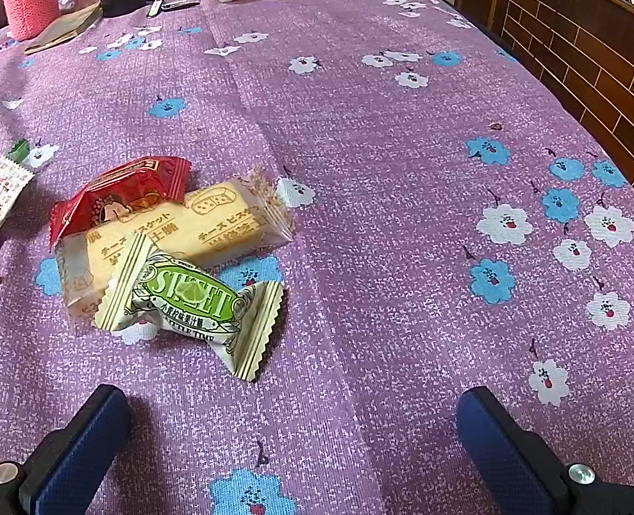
the green-and-white sweet packet at (190, 299) depth value:
10.9 cm.
pixel of the red packet:
(119, 200)
pixel (540, 219) camera range:
16.1 cm.
direct distance pixel (441, 418)–the cheese biscuit at (185, 236):
10.7 cm.
